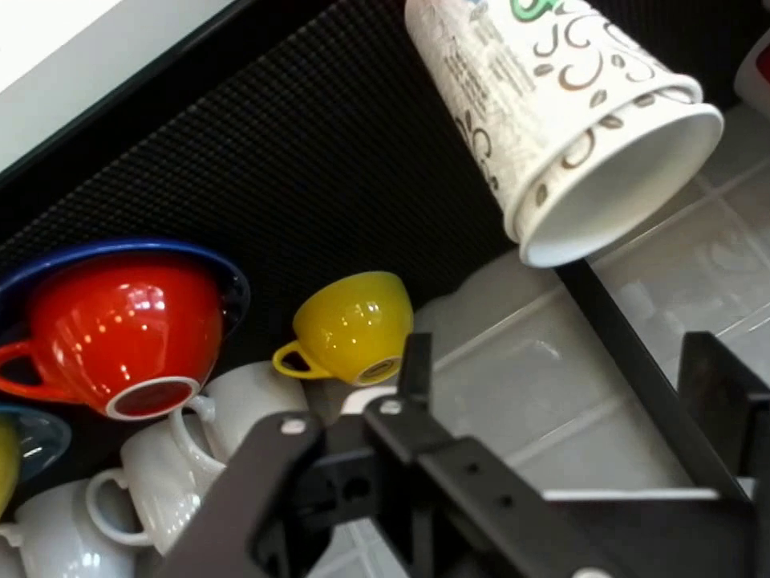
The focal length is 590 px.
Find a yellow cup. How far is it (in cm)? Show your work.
Location: (354, 319)
Endpoints: (293, 320), (410, 332)
Span in the image = sqrt((410 - 293)^2 + (332 - 320)^2) = 118 px
Actual span: about 9.1 cm
Distance from the camera = focal length * actual span / span in the image = 590 * 9.1 / 118 = 45.5 cm
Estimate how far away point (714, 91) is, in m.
0.472
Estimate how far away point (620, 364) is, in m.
0.470
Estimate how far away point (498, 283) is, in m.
0.537
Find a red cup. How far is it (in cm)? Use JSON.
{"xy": [122, 346], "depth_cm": 28.9}
